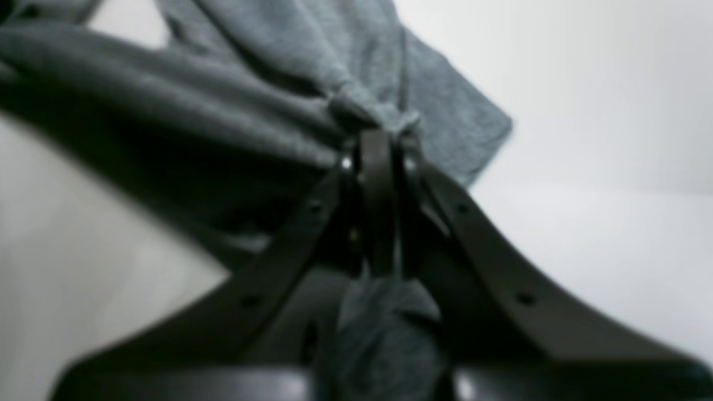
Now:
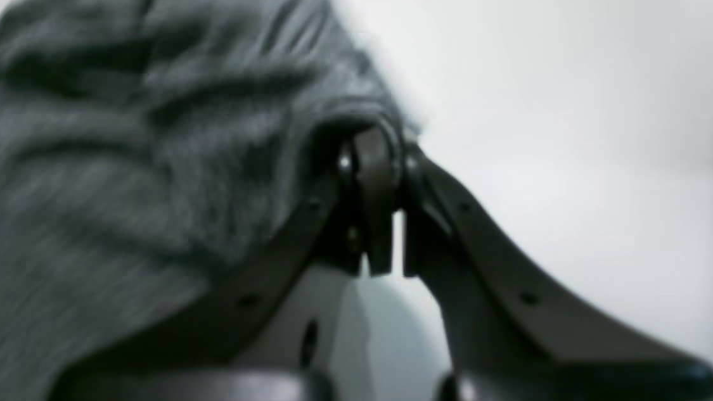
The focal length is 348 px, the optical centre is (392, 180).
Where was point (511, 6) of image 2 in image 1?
[555, 34]
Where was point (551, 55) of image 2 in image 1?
[596, 82]
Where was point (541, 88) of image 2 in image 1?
[588, 114]
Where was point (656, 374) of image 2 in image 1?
on the gripper
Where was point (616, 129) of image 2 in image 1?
[664, 154]
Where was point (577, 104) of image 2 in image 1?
[624, 130]
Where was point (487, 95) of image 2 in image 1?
[536, 123]
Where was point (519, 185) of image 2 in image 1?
[571, 211]
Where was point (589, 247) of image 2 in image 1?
[643, 273]
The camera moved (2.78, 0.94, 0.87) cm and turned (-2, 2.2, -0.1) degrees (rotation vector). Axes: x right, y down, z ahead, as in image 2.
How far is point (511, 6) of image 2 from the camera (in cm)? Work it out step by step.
Match in image 1: (555, 34)
Lens distortion: small
With the camera's turn undone = (555, 34) rotated by (2, -2.2, 0.1) degrees = (542, 22)
Disparity in x = 542 − 511 = 31 px
Pixels from centre = 542 − 392 = 150 px
Depth = (focal length × move right − pixels from centre × move ahead) / disparity = (348 × 2.78 − 150 × 0.87) / 31 = (967.44 − 130.5) / 31 = 836.94 / 31 = 27.0 cm
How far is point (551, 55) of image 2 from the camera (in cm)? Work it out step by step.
Match in image 1: (596, 82)
Lens distortion: small
With the camera's turn undone = (596, 82) rotated by (2, -2.2, 0.1) degrees = (581, 71)
Disparity in x = 581 − 551 = 30 px
Pixels from centre = 581 − 392 = 189 px
Depth = (focal length × move right − pixels from centre × move ahead) / disparity = (348 × 2.78 − 189 × 0.87) / 30 = (967.44 − 164.43) / 30 = 803.01 / 30 = 26.8 cm
